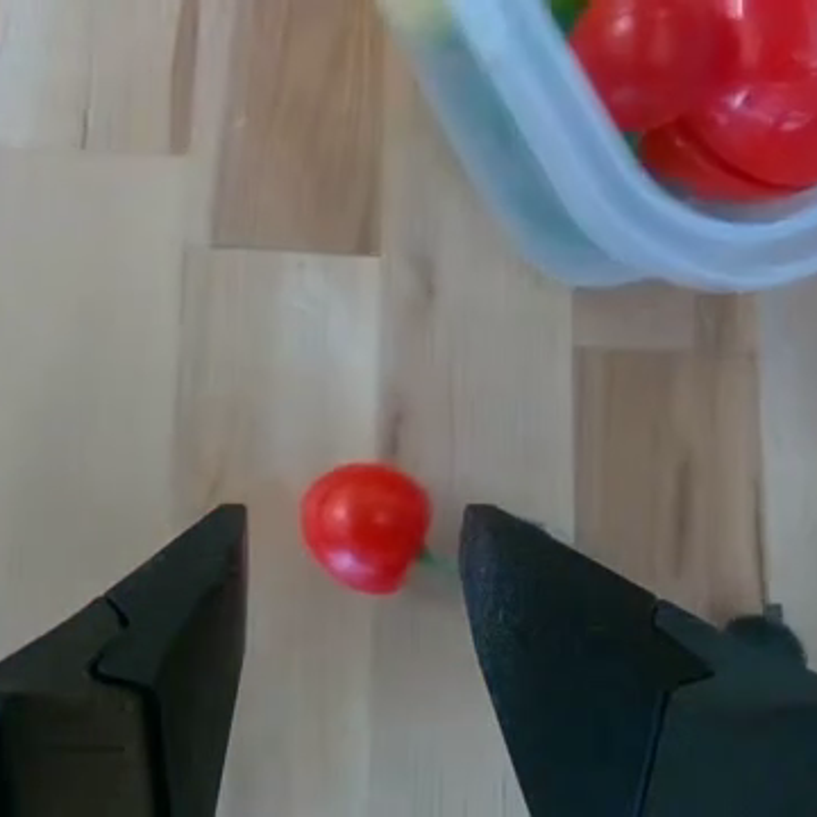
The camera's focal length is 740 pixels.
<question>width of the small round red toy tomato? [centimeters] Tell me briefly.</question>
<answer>2.4 centimetres</answer>
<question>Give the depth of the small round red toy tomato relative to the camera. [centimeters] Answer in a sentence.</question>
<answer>The small round red toy tomato sits about 13.4 centimetres away.</answer>
